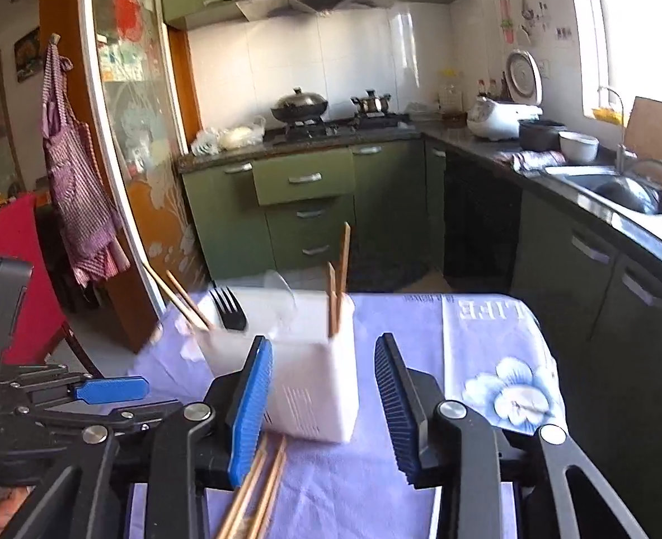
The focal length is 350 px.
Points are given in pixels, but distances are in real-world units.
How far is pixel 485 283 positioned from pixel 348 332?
1095 mm

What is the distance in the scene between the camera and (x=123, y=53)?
41.22 inches

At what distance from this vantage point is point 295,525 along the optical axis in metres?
0.25

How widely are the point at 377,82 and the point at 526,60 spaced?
1064mm

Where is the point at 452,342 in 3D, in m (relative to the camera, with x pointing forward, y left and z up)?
(0.444, -0.167, -0.099)

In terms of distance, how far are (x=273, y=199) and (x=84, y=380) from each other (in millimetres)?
1482

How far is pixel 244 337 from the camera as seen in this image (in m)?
0.27

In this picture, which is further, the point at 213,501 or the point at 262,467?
the point at 262,467

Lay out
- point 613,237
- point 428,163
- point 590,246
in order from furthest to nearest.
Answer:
point 428,163 → point 590,246 → point 613,237

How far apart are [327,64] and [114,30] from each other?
4.277 ft

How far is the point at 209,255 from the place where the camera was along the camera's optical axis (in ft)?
6.13

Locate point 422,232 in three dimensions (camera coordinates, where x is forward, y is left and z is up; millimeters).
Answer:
(1860, -506, 205)

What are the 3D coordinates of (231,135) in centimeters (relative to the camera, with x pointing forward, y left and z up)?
(174.6, 54.2, 73.5)

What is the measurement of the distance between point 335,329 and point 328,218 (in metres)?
1.57

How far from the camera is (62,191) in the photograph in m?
0.95

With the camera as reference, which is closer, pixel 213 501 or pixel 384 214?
pixel 213 501

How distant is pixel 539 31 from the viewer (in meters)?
1.09

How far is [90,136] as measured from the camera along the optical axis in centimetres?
97.4

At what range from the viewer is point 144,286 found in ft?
4.22

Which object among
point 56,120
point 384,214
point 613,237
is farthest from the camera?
point 384,214

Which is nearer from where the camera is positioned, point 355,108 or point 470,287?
point 470,287

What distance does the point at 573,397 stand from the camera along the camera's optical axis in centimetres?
67.8

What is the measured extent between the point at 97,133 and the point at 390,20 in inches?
72.25
